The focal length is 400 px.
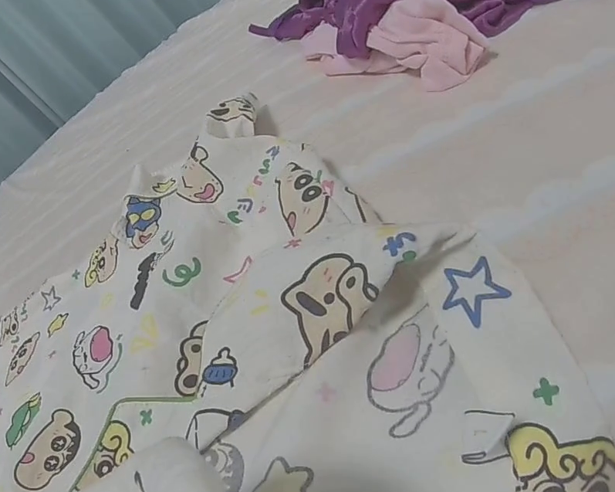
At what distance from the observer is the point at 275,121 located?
1.074 ft

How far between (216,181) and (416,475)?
0.667ft

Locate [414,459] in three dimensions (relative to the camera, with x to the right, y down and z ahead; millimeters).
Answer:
(38, 65, 120)

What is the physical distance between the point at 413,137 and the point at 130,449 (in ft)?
0.74

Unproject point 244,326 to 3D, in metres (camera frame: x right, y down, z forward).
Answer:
(-0.027, 0.035, 0.174)

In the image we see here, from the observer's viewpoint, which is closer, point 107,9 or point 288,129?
point 288,129

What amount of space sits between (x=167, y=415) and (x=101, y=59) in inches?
61.56

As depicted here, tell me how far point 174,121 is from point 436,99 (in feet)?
1.07

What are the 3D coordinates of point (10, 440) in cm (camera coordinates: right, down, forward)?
(-20.3, 13.5, 20.5)

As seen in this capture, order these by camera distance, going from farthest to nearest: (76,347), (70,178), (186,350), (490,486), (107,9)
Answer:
(107,9), (70,178), (76,347), (186,350), (490,486)

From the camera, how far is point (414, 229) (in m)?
0.16

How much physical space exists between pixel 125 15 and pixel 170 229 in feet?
4.54

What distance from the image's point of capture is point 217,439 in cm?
15.4

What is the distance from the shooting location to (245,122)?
0.947 ft

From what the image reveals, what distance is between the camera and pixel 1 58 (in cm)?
120.5

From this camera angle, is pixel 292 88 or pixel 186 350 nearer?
pixel 186 350

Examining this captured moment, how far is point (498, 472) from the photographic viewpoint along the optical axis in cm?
10.5

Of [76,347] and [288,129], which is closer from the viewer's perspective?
[76,347]

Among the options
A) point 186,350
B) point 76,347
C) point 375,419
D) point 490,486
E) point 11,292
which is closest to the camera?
point 490,486

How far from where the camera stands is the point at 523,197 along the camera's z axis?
0.578 ft

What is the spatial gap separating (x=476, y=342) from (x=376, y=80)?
0.23 meters

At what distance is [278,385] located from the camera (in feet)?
0.52

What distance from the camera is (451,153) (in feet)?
0.70
